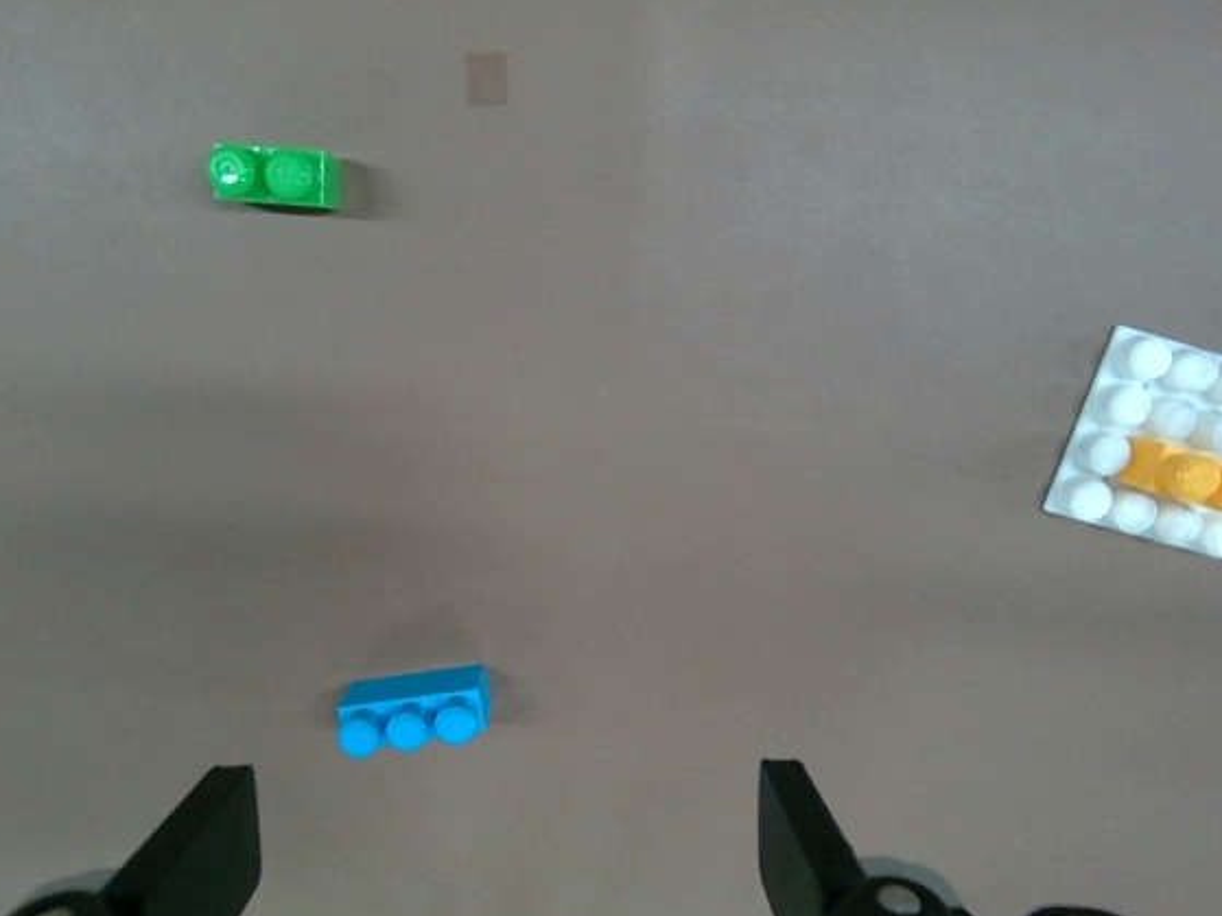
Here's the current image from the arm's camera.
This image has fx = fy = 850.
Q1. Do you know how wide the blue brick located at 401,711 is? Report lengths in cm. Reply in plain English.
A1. A gripper closing on the blue brick located at 401,711 needs an opening of about 5.2 centimetres.

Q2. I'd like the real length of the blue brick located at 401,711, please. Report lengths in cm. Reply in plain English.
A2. The actual length of the blue brick located at 401,711 is close to 10.0 centimetres.

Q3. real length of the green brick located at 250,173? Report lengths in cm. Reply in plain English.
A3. From one end to the other, the green brick located at 250,173 is roughly 7.2 centimetres.

